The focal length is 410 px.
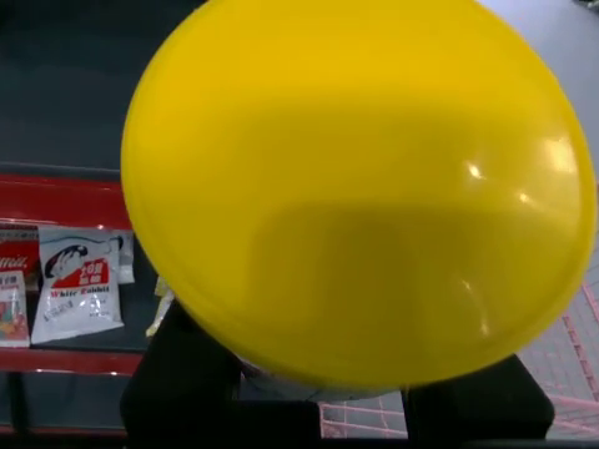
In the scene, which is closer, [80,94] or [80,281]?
[80,94]

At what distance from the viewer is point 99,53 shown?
399 mm

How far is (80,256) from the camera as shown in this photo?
0.65 metres

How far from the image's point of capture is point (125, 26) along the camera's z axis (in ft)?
1.43

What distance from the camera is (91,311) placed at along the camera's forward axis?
63.1 cm

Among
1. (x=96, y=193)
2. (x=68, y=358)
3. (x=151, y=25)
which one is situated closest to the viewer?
(x=96, y=193)

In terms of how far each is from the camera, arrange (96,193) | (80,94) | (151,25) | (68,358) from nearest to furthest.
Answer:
1. (96,193)
2. (80,94)
3. (151,25)
4. (68,358)

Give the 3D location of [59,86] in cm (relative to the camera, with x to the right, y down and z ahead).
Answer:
(-21.8, -12.5, 35.8)

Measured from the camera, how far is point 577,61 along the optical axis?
2352 mm

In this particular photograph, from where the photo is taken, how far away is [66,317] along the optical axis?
62.3 centimetres

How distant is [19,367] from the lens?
0.62 metres

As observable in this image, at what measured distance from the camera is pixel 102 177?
297 mm

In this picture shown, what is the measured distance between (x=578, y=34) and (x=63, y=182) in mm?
3071

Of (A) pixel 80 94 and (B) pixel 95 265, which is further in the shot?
(B) pixel 95 265

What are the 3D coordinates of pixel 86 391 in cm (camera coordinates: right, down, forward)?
(-49.8, 38.9, 92.5)

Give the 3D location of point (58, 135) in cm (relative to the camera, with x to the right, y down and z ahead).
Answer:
(-19.5, -7.2, 31.8)

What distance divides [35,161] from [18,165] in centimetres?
1.2

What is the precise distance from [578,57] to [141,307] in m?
2.72

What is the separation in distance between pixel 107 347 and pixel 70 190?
1.367 ft

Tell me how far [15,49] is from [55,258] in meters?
0.37

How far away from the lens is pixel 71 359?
620 mm

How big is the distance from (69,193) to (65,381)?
2.739 ft
